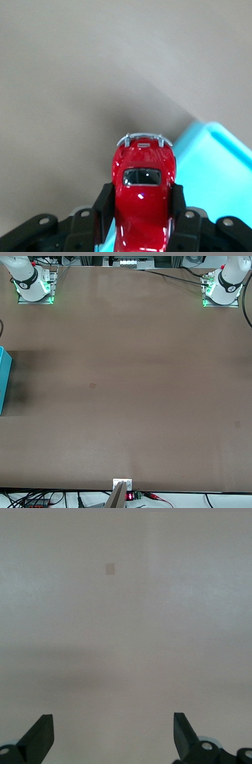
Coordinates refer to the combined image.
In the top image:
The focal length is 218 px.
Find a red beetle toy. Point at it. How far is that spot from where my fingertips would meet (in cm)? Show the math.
Where the fingertips would meet: pixel (144, 197), depth ≈ 16.4 cm
Red beetle toy: pixel (142, 192), depth ≈ 13.5 cm
Ahead = object depth - fingertip depth = 13.5 - 16.4 = -2.9 cm
Right of the fingertips ≈ 0.1 cm
Down from the fingertips ≈ -1.4 cm
Straight-line distance = √(ahead² + right² + down²) = √((-2.9)² + 0.1² + (-1.4)²) = 3.2 cm
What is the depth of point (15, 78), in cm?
33.7
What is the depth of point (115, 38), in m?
0.34
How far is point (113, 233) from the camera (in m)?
0.21
